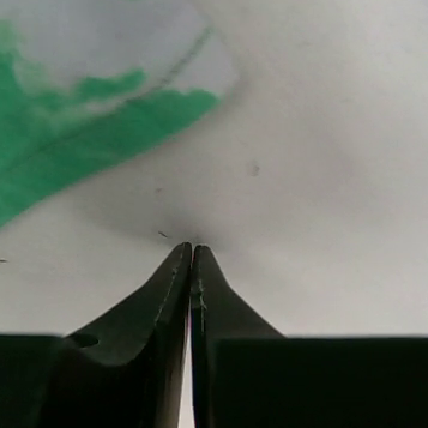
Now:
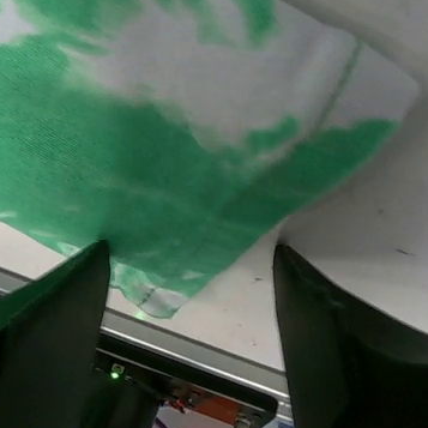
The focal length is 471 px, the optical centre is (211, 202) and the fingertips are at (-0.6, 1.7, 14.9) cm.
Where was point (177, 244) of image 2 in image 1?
out of view
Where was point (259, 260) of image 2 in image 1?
[12, 238]
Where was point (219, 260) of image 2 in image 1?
out of view
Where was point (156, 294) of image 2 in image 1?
out of view
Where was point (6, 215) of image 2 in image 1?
out of view
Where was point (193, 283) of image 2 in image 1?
out of view
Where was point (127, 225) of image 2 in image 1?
out of view
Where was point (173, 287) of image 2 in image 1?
out of view
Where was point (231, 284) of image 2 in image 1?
out of view
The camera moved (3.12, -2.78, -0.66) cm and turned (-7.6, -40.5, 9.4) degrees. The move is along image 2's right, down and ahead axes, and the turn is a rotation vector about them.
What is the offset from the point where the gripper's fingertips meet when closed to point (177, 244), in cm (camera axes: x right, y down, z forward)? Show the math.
In image 1: out of view, so can't triangulate
Estimated depth ≈ 14.7 cm
Right of the camera = (x - centre x) × depth / focal length = (177 - 211) × 14.7 / 471 = -1.1 cm
Down from the camera = (y - centre y) × depth / focal length = (244 - 202) × 14.7 / 471 = 1.3 cm
From the fingertips = (right, down, depth) - fingertips = (-1.1, 1.3, 14.7) - (-0.6, 1.7, 14.9) = (-0.5, -0.4, -0.2) cm
Would closing now pinch that exact spot? yes
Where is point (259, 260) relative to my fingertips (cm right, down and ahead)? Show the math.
In image 1: (12, 238)
Lens distortion: small
With the camera's turn undone = (12, 238) rotated by (7.6, 40.5, -9.4) degrees = (362, 176)
Shift in x = 362 - 259 = 103 px
Pixels from centre = 362 - 211 = 151 px
Depth = (focal length × move right - pixels from centre × move ahead) / shift = (471 × 3.12 - 151 × (-0.66)) / 103 = (1469.52 - (-99.66)) / 103 = 1569.18 / 103 = 15.2 cm
Right of the camera = (x - centre x) × depth / focal length = (259 - 211) × 15.2 / 471 = 1.5 cm
Down from the camera = (y - centre y) × depth / focal length = (260 - 202) × 15.2 / 471 = 1.9 cm
From the fingertips = (right, down, depth) - fingertips = (1.5, 1.9, 15.2) - (-0.6, 1.7, 14.9) = (2.1, 0.2, 0.3) cm
Would closing now pinch that exact spot? maybe
